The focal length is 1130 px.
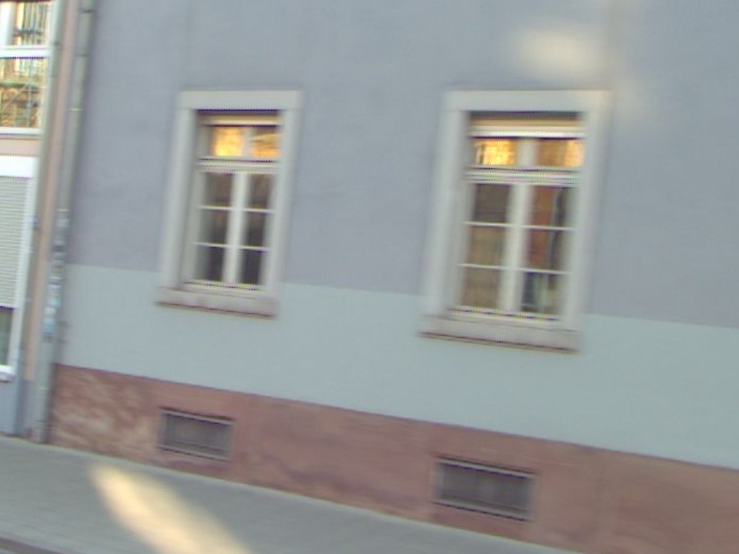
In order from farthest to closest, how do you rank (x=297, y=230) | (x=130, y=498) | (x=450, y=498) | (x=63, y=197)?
(x=63, y=197) > (x=297, y=230) > (x=450, y=498) > (x=130, y=498)

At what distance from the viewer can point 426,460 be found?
33.7 ft

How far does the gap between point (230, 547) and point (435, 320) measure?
10.2ft

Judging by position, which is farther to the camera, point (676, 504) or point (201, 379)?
point (201, 379)

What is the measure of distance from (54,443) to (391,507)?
392cm

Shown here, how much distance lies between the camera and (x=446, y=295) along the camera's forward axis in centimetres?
1044

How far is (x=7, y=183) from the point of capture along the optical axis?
12514mm

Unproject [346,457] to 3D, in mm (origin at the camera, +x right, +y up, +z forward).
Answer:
(-233, -1623, 10556)

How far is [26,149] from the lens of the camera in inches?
489

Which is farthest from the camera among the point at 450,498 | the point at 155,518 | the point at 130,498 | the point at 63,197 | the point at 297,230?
the point at 63,197

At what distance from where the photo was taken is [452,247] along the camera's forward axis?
10513 mm

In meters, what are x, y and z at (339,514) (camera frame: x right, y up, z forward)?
(-0.29, -2.05, 10.11)

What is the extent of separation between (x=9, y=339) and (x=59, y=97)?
9.00ft

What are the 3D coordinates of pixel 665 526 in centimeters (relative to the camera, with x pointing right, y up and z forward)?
(233, -194, 946)

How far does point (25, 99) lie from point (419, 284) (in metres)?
5.33

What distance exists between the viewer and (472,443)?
33.2 ft

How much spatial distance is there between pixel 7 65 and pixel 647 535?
9.38 meters

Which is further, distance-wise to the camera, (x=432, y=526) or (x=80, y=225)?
(x=80, y=225)

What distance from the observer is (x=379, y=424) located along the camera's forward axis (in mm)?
10473

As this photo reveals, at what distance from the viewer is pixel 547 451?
9868mm

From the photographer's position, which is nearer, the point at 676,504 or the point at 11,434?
the point at 676,504

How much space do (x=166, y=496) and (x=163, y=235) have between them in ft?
9.48

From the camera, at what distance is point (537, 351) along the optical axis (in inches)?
394
